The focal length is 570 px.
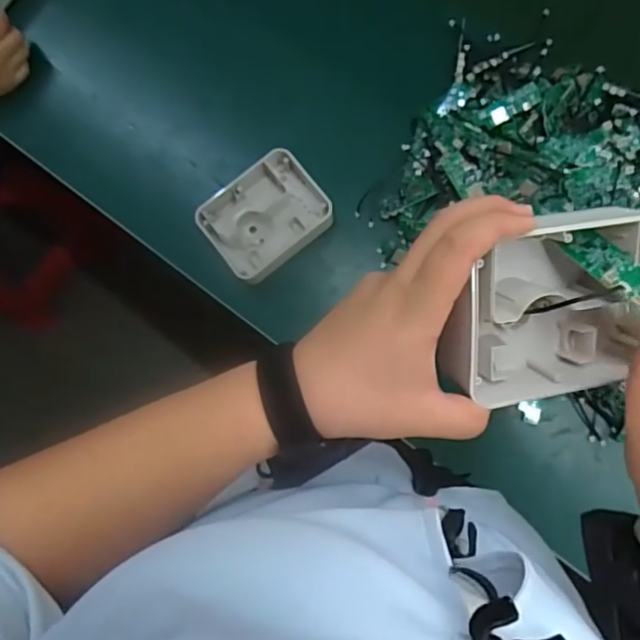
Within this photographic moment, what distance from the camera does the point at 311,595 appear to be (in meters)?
0.205

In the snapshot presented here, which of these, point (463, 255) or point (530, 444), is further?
point (530, 444)

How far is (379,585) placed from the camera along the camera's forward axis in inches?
8.67

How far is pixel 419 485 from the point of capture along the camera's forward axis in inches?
15.22

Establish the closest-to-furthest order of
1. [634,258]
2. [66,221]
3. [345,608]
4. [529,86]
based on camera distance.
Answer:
[345,608] → [634,258] → [529,86] → [66,221]

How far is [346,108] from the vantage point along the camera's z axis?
0.694 meters

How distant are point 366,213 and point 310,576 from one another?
18.63 inches

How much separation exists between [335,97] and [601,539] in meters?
0.554

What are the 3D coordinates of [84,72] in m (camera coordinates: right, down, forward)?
(-0.283, -0.297, 0.688)

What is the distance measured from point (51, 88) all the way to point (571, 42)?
623 mm

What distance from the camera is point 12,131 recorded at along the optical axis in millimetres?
693

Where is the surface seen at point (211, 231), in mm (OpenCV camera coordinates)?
(-117, -95, 618)

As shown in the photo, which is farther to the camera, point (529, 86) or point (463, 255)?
point (529, 86)

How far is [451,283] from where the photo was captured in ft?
0.933

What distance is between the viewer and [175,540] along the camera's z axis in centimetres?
24.5

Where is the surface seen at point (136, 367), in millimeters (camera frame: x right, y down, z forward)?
(-434, 112, 1352)

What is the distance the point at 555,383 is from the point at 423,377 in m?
0.091

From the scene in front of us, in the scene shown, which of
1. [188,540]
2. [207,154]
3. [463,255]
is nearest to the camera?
[188,540]

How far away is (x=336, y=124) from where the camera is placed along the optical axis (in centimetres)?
68.8

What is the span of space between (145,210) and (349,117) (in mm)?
271

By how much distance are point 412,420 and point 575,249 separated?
0.134 metres

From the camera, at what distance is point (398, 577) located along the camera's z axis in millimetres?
227

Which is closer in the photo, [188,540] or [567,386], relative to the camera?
[188,540]
